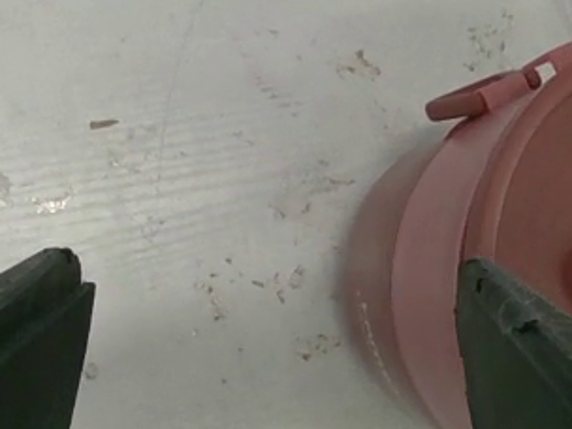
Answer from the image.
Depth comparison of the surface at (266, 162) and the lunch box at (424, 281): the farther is the surface at (266, 162).
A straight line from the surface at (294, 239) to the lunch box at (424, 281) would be 0.13m long.
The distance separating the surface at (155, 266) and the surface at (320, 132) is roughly 0.10m.
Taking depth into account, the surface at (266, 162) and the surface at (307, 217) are 0.03m apart.
